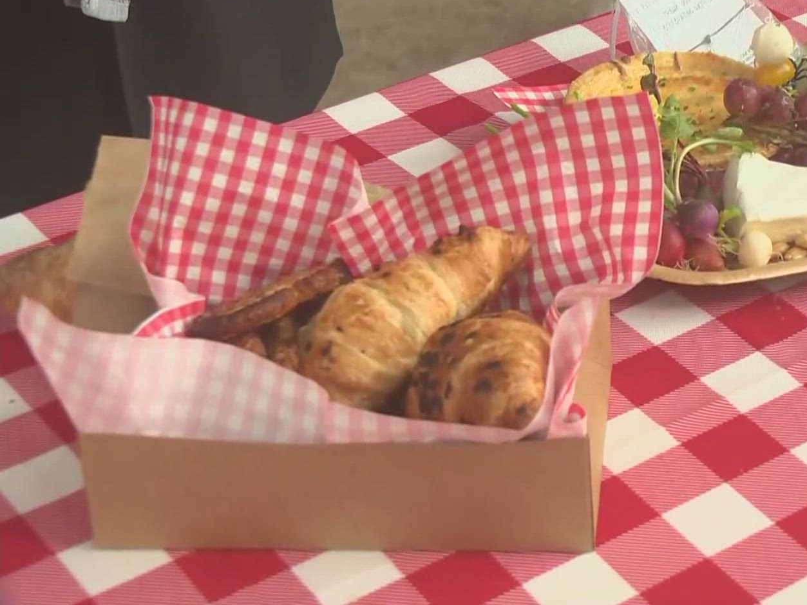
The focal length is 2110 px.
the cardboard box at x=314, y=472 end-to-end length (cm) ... 25
